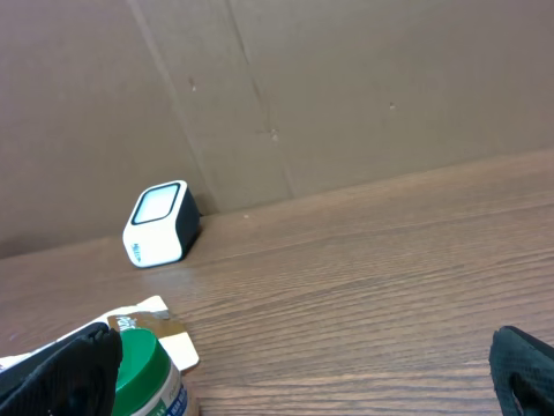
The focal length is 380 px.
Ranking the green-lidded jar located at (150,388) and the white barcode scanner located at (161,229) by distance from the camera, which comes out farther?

The white barcode scanner.

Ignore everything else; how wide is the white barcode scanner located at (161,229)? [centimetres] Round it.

12 cm.

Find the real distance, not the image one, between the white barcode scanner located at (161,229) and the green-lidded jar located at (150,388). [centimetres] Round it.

33 cm.

